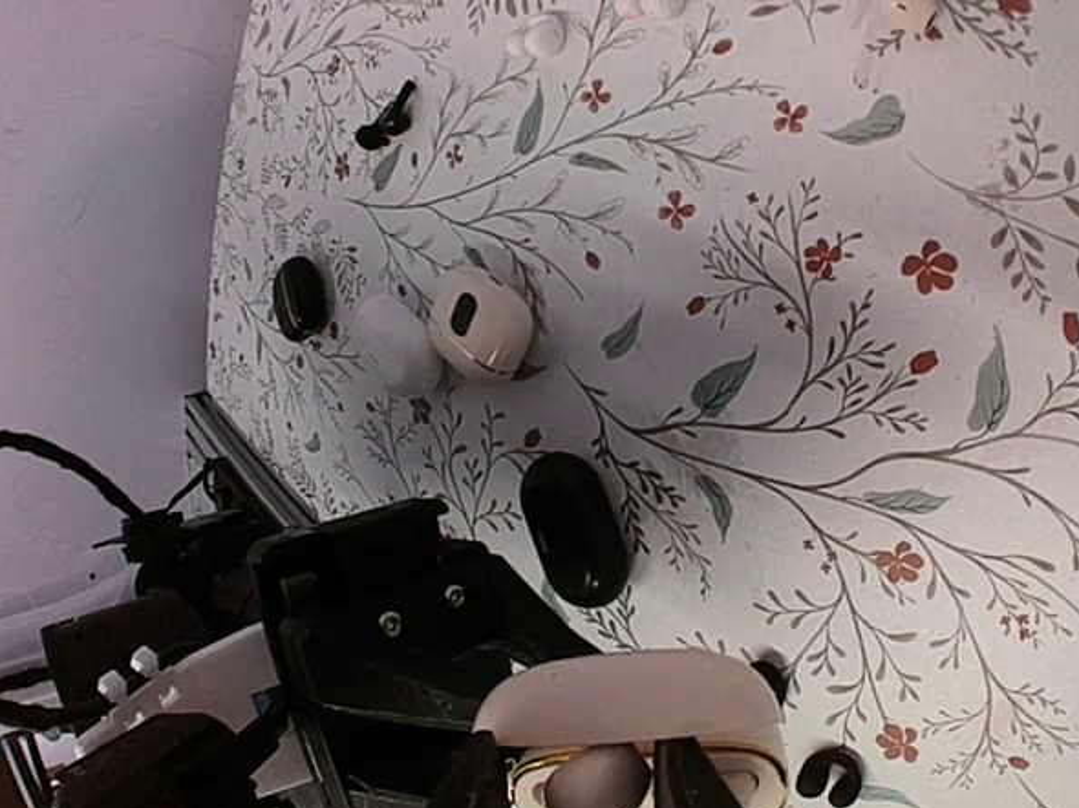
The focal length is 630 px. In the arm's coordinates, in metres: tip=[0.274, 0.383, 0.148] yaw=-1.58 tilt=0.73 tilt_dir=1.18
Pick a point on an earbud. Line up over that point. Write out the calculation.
Earbud: at (595, 790)
Where the gripper would land: (839, 521)
Offset right in the image ≈ 0.006 m (measured parallel to the ground, though from here the point appears left of the landing spot)
Offset up in the image ≈ -0.003 m
Image right, in the arm's axes = (cos(yaw), sin(yaw)) = (cos(-1.58), sin(-1.58)) = (-0.009, -1.000)
Image up, in the arm's axes = (-sin(yaw), cos(yaw)) = (1.000, -0.009)
Move = offset right · image right + offset up · image up = 0.006 · (-0.009, -1.000) + (-0.003) · (1.000, -0.009) = (-0.003, -0.006) m
Target = tip + move = (0.274, 0.383) + (-0.003, -0.006) = (0.271, 0.377) m
Length of the move = √((-0.003)² + (-0.006)²) = 0.007 m
Lined up already (within 0.02 m)? 0.007 < 0.02, so yes
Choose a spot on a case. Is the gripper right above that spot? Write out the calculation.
Case: at (622, 704)
Where the gripper would land: (839, 521)
Offset right in the image ≈ 0.003 m
Offset up in the image ≈ 0.008 m (measured parallel to the ground, though from here the point appears below the landing spot)
Image right, in the arm's axes = (cos(yaw), sin(yaw)) = (cos(-1.58), sin(-1.58)) = (-0.009, -1.000)
Image up, in the arm's axes = (-sin(yaw), cos(yaw)) = (1.000, -0.009)
Move = offset right · image right + offset up · image up = 0.003 · (-0.009, -1.000) + 0.008 · (1.000, -0.009) = (0.008, -0.003) m
Target = tip + move = (0.274, 0.383) + (0.008, -0.003) = (0.282, 0.380) m
Length of the move = √(0.008² + (-0.003)²) = 0.009 m
Lined up (within 0.02 m)? 0.009 < 0.02, so yes
